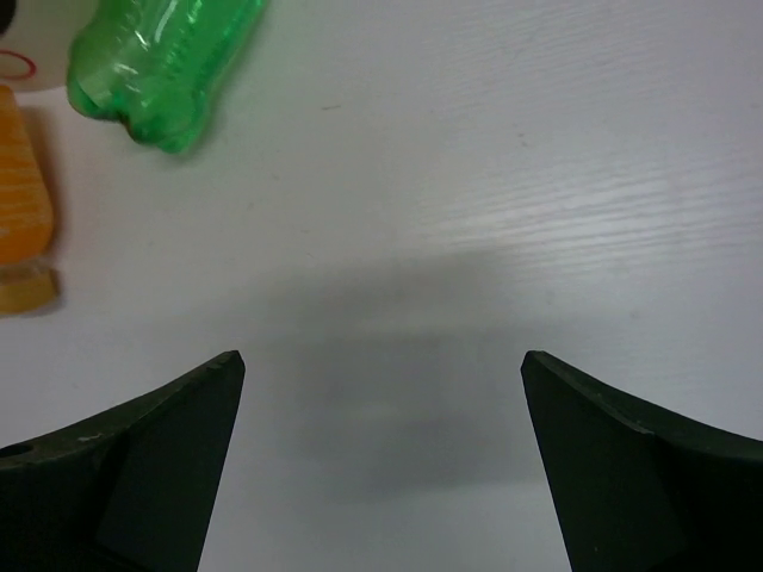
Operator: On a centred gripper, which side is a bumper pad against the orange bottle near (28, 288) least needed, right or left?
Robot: right
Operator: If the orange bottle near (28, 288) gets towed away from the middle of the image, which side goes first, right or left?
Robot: left
